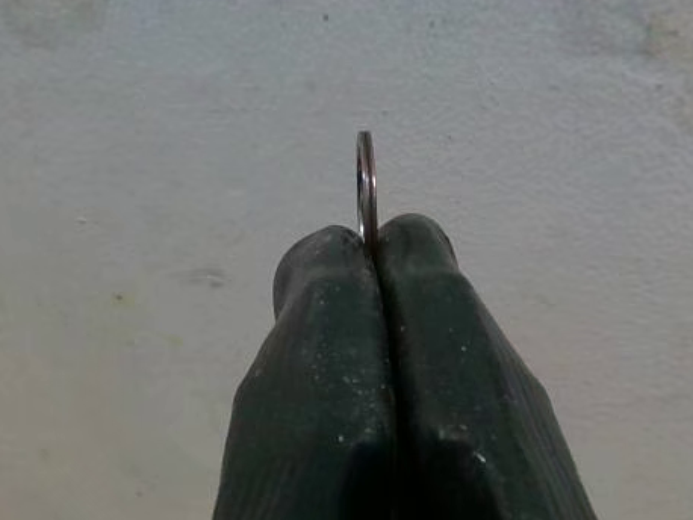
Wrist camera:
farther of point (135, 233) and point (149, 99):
Point (135, 233).
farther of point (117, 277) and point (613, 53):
Point (117, 277).
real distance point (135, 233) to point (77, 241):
4.7 centimetres.
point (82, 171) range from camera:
34.1 centimetres.
